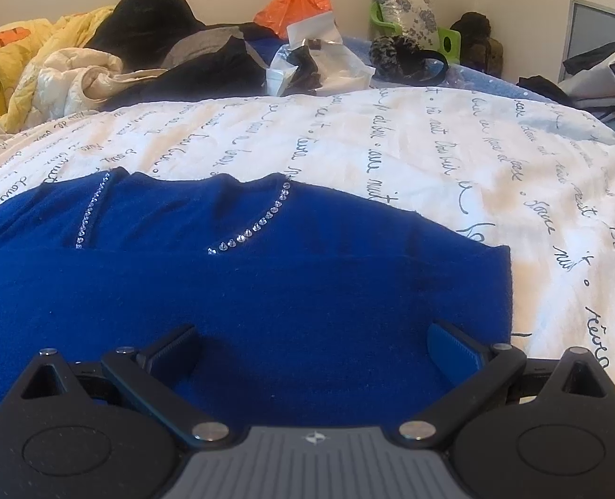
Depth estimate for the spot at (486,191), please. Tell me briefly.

243 millimetres.

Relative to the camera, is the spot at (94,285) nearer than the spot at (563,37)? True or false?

True.

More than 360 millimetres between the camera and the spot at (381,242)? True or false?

False.

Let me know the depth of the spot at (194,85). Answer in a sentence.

It's roughly 529 millimetres from the lens.

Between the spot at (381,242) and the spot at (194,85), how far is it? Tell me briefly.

Roughly 488 millimetres.

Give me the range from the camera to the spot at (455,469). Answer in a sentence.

I'd estimate 45 millimetres.

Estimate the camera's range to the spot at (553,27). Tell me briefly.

Looks like 1436 millimetres.

